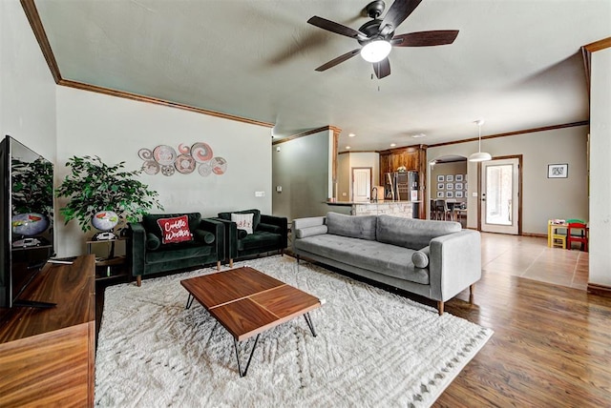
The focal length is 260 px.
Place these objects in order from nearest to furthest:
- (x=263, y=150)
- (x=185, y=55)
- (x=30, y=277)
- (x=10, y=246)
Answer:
(x=10, y=246), (x=30, y=277), (x=185, y=55), (x=263, y=150)

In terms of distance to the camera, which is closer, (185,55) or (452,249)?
(452,249)

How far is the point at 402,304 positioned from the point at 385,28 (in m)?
2.42

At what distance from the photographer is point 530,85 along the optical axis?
11.8 feet

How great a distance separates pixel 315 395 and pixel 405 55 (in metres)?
3.18

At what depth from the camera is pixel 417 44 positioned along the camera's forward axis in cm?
214

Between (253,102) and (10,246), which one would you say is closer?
(10,246)

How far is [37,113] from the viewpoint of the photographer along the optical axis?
2543 millimetres

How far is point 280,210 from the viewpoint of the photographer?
7285 mm

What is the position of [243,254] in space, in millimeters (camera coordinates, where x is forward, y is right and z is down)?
(3920, -933, 759)

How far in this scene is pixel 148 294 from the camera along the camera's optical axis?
280 cm

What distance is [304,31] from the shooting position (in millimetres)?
2412

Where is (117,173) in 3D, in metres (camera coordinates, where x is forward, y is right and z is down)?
(3.81, -2.76, -0.46)

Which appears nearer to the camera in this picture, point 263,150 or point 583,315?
point 583,315

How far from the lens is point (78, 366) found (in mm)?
1043

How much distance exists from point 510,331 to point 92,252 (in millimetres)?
4929

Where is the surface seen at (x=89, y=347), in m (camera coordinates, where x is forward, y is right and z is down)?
(1.09, -0.91, 0.61)

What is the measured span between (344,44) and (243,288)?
2.50 meters

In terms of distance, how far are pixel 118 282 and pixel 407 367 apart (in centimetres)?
329

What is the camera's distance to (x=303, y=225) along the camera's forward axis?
4.00 m

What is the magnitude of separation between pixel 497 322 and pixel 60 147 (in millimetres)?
5350

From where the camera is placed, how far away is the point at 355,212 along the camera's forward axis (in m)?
5.26

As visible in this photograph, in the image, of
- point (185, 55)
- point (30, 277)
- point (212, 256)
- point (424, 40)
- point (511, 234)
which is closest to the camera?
point (30, 277)
